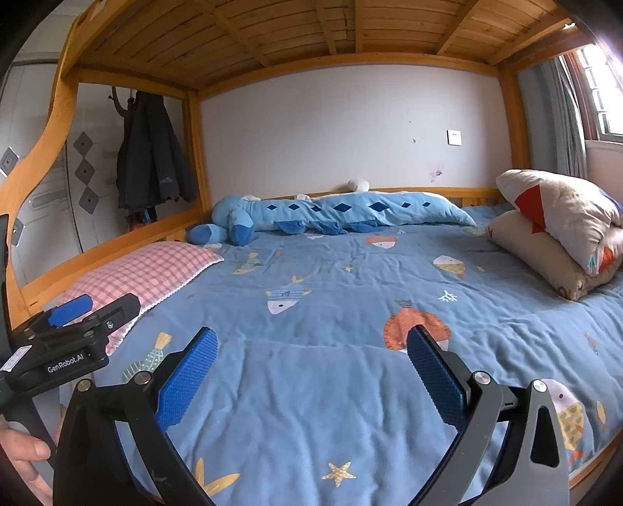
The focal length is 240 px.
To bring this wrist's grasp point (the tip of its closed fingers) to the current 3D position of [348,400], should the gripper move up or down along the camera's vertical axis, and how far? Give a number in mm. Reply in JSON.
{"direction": "down", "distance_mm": 161}

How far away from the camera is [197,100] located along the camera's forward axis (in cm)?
117.8

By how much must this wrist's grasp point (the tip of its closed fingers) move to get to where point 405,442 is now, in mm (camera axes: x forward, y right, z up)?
(86, 118, -187)

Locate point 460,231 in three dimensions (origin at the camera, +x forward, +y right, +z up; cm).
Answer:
(95.3, 70.6, 14.2)

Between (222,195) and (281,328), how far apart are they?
1.20 meters

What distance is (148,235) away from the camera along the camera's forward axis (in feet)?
3.10

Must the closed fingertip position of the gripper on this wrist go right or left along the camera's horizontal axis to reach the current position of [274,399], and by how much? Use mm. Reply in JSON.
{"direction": "left", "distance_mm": 54}

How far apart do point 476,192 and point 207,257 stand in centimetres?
145.0

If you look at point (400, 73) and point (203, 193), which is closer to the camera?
point (400, 73)

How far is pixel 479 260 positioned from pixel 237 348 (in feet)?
2.58

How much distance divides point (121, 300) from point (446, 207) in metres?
1.23

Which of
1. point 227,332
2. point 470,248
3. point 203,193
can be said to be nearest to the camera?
point 227,332

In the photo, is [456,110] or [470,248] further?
[456,110]

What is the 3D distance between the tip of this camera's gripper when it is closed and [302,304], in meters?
0.45

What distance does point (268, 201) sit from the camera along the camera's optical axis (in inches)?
49.18

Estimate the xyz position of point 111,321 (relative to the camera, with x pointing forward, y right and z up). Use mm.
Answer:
(116, -133, -40)

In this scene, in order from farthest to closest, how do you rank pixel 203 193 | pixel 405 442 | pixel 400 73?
pixel 203 193
pixel 400 73
pixel 405 442

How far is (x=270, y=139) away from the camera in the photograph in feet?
4.13

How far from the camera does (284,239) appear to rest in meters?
1.17

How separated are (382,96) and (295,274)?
111.0 centimetres

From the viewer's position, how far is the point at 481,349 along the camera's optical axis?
1.051ft

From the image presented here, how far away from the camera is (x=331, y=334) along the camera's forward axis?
455mm

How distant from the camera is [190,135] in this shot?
3.953 ft

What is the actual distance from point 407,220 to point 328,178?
49.9cm

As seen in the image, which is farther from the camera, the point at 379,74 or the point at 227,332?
the point at 379,74

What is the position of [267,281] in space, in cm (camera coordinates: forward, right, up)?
(73.7, -13.2, -6.3)

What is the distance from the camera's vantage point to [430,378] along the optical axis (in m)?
0.09
